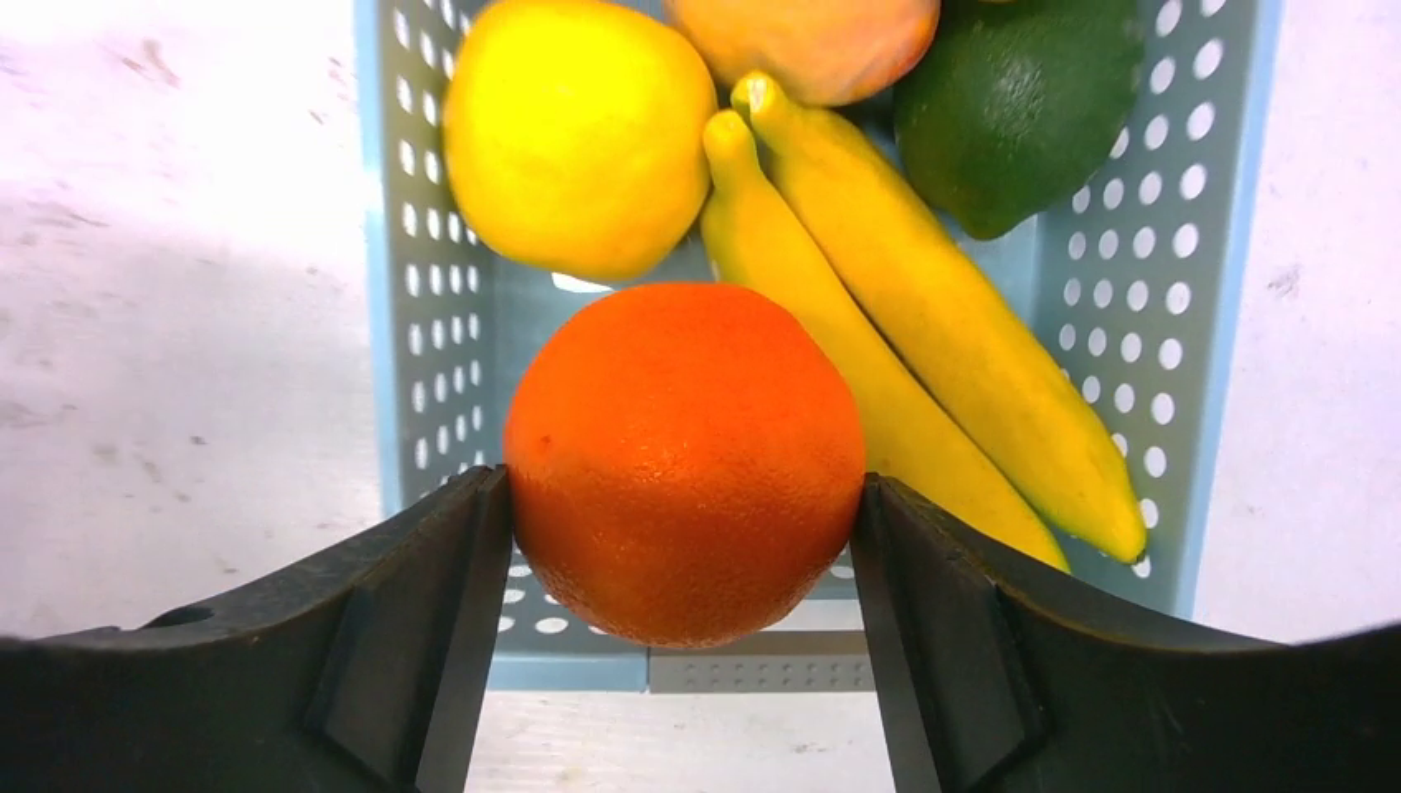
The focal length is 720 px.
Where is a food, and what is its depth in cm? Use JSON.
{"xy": [683, 445], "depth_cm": 11.6}
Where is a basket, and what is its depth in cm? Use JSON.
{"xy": [1116, 271], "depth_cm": 21.9}
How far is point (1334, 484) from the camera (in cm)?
27.3
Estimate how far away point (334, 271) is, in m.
0.25
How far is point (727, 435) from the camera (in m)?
0.12
